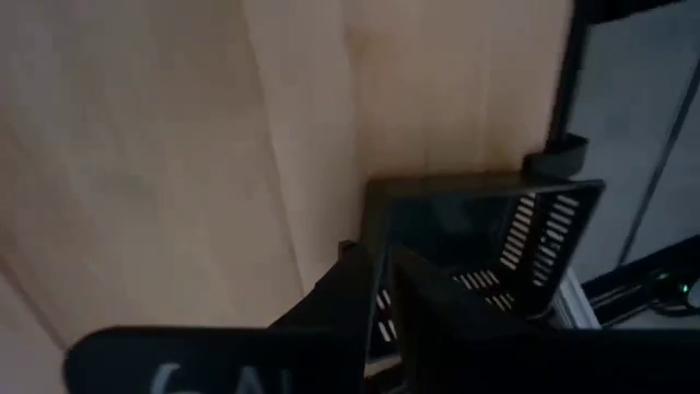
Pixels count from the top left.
Between the point at 516,87 and the point at 491,287, the object deeper in the scene is the point at 491,287.
Between the point at 73,41 and the point at 416,138, the object deeper in the scene is the point at 416,138.
Between the point at 224,24 and the point at 534,107, the object deeper in the scene is the point at 534,107.
The estimated depth of the point at 447,155 from the camera is 0.243 m.
Straight-line distance, the point at 447,155 to the point at 416,138: 0.031 m.
The 3D distance between the point at 224,24 and the point at 491,287 comes to 0.282 m.
The actual distance between the point at 73,41 and the point at 534,107 is close to 0.269 m.
